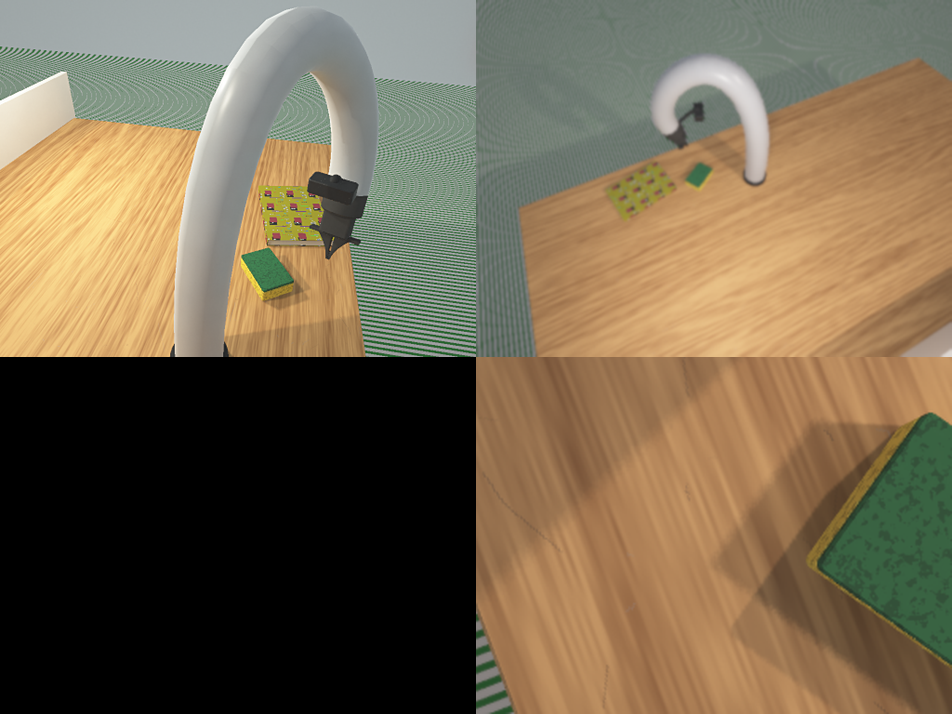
Operator: 160 mm — is the surface at 532,370 closer than that to the camera?
Robot: No
Operator: So how far away from us is the surface at 789,642 in this picture?
Robot: 244 mm
Operator: Looking at this photo, what's the depth of the surface at 570,369?
Robot: 241 mm
Operator: Kindly provide the distance between the surface at 570,369 and the surface at 841,570.
Robot: 126 mm
Operator: Depth estimate for the surface at 837,494, please.
Robot: 243 mm
Operator: Compute the depth of the surface at 555,381 in camera coordinates.
Robot: 241 mm
